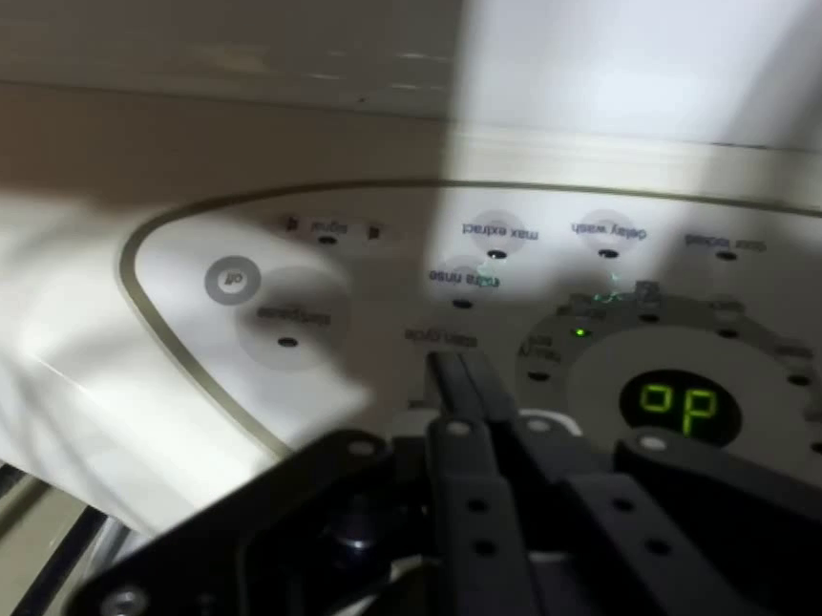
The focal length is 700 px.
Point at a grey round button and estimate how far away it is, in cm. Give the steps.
Location: (231, 278)
Endpoints: (204, 280), (261, 280)
Size in the image = 261 - 204 = 57 px
True size ≈ 1.9 cm
Depth = focal length × true size / size in the image = 700 × 1.9 / 57 = 23.3 cm
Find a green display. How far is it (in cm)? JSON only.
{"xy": [672, 400], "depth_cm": 20.4}
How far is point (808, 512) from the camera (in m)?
0.10
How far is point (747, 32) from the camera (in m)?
0.23
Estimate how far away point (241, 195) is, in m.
0.25
